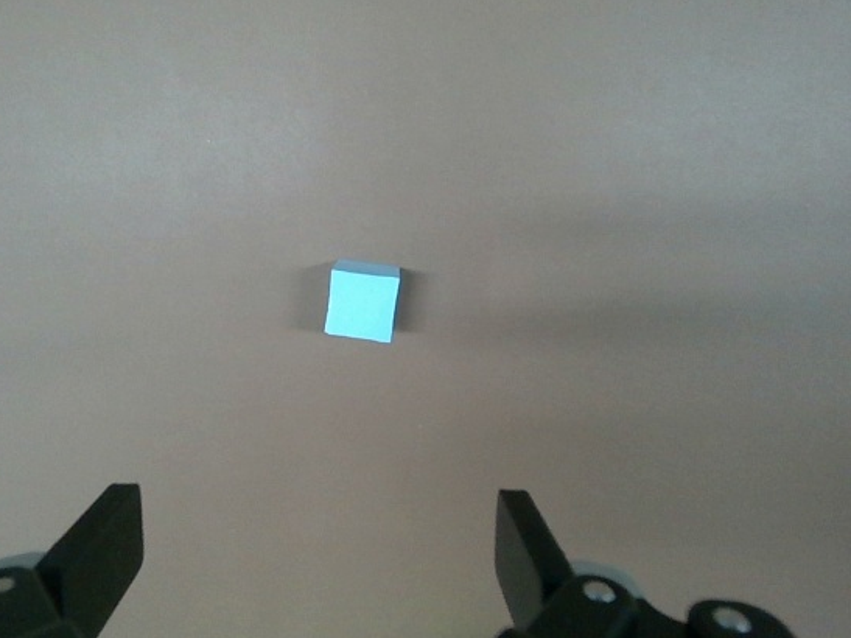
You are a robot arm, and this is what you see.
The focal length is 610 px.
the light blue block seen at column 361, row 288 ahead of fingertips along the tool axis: 14.2 in
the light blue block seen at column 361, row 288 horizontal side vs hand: right
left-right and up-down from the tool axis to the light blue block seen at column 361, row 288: right: 0.5 in; up: 1.5 in
